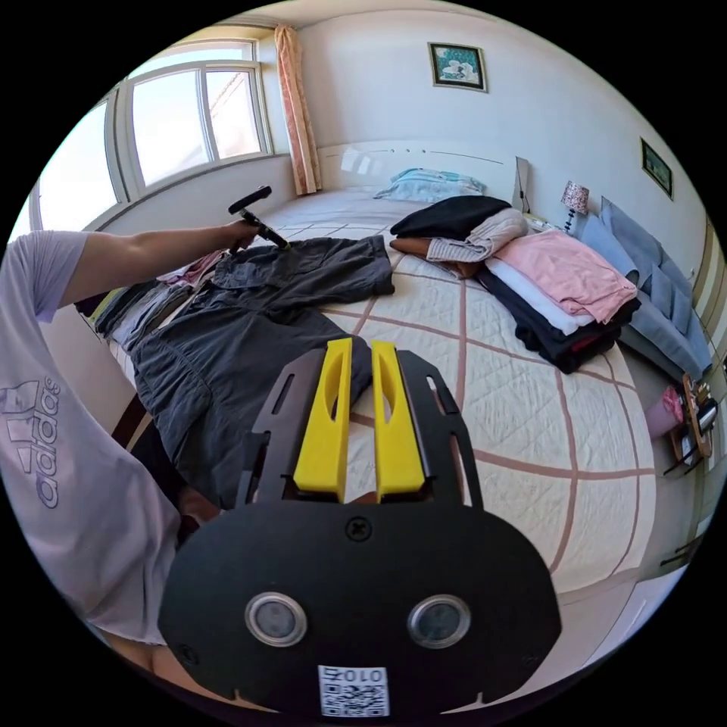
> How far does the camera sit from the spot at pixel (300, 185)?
Estimated at 1505 mm.
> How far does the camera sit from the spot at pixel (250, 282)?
Estimated at 488 mm.
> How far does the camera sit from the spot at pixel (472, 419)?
Estimated at 247 mm.
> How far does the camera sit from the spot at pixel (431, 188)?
Estimated at 1149 mm.
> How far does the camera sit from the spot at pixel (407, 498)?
Estimated at 60 mm.
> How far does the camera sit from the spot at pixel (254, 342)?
Estimated at 332 mm.
